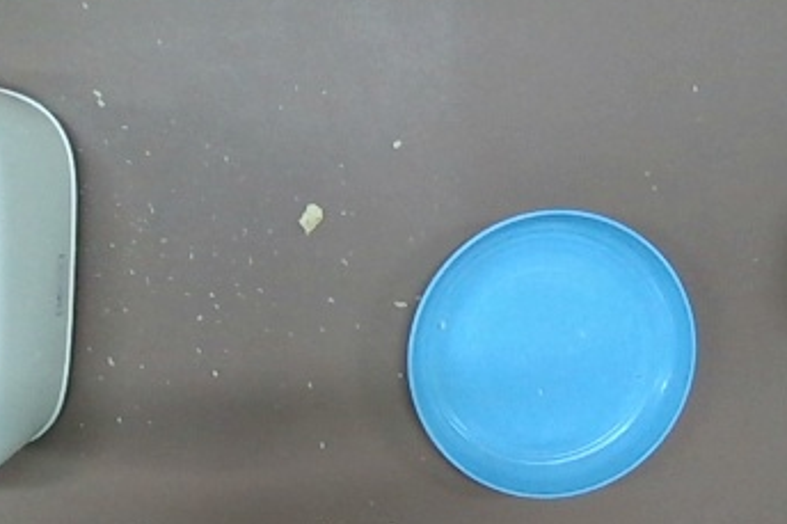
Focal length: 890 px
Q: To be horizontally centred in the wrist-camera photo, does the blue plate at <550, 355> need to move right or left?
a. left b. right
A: a. left
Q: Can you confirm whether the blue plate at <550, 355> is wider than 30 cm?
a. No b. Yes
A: a. No
